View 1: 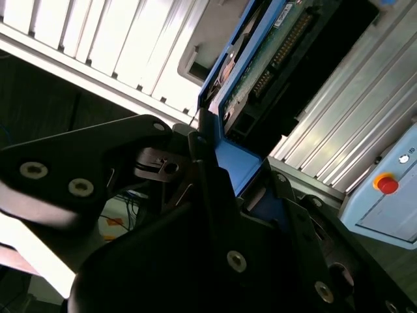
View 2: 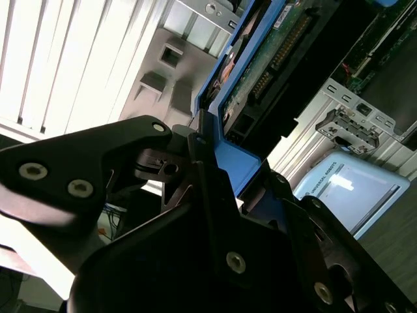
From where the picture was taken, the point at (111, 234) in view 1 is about 148.7 cm away.
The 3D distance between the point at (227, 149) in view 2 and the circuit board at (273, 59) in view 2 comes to 4.6 cm.
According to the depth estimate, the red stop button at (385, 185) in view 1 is 43.0 cm from the camera.
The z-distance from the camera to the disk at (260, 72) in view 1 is 12.0 cm.
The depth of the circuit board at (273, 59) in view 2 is 11.4 cm.
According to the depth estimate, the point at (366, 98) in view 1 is 41.2 cm from the camera.
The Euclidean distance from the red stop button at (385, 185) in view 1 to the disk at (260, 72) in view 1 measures 42.4 cm.
